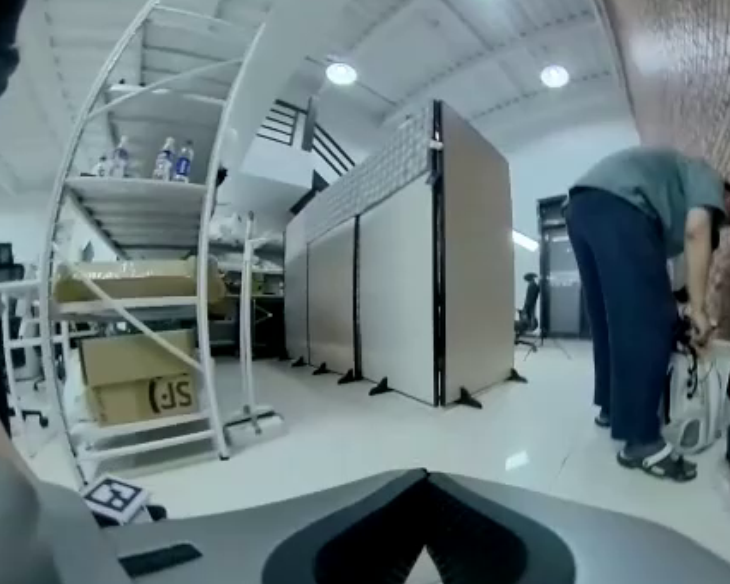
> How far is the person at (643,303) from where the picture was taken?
approx. 0.46 m
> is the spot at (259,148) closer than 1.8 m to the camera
no
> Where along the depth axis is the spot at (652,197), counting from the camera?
approx. 0.47 m
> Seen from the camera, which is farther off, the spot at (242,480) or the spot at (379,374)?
the spot at (379,374)
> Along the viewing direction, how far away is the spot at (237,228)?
approx. 3.96 m
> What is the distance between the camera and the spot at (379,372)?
approx. 1.67 m
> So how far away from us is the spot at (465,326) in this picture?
approx. 1.30 m
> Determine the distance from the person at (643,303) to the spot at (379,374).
approx. 1.49 m
